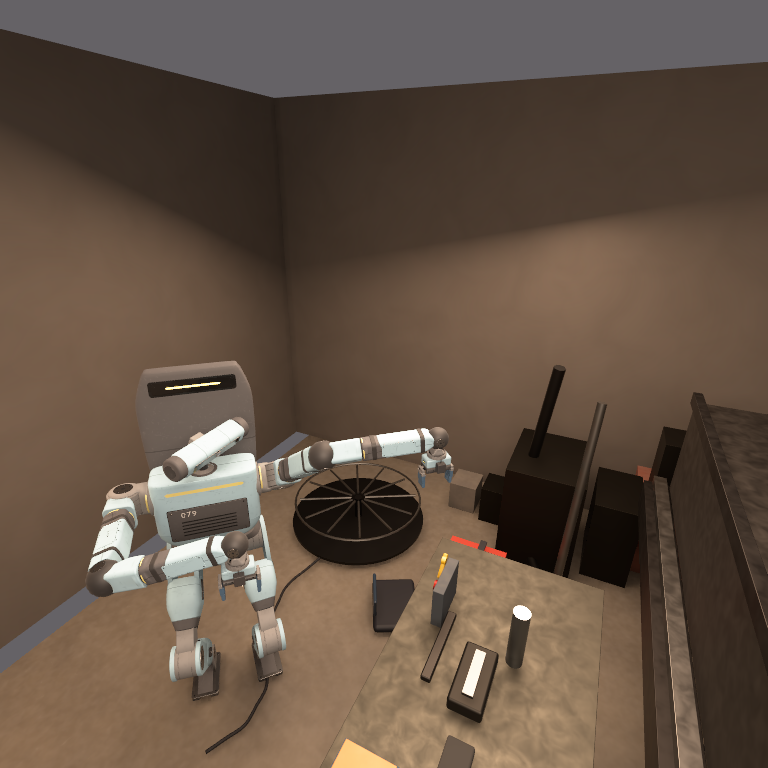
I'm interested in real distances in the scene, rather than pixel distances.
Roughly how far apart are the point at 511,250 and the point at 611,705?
265.9 cm

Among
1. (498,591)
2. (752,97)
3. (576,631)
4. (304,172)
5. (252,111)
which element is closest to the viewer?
(576,631)

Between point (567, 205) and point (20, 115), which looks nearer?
point (20, 115)

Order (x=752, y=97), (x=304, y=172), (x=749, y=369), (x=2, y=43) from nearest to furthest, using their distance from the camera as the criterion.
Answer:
(x=2, y=43), (x=752, y=97), (x=749, y=369), (x=304, y=172)

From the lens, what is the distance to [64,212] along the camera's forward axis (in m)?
2.393

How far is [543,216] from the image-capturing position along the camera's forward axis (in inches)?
120.56

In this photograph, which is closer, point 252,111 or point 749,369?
point 749,369

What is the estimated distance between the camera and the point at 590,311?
10.298 feet

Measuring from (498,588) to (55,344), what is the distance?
2.483 m

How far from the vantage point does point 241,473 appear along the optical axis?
1.787m

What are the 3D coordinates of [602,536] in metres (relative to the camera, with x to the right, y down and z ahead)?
(1.339, 0.935, 2.876)

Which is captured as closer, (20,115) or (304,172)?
(20,115)

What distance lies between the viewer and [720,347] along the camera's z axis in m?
2.888

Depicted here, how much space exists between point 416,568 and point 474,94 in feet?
10.077

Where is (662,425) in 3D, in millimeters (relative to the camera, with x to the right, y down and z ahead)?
(1894, 282, 3192)

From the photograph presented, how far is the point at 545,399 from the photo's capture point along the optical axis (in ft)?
9.184

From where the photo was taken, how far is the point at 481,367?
3618 millimetres

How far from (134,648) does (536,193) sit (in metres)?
3.559

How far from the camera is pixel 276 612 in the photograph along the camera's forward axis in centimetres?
273.5

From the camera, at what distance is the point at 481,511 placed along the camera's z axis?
11.416 ft

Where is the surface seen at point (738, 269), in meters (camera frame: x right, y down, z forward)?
(2.051, -0.662, 2.715)

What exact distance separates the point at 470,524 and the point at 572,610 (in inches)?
67.98

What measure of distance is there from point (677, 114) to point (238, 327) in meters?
3.156
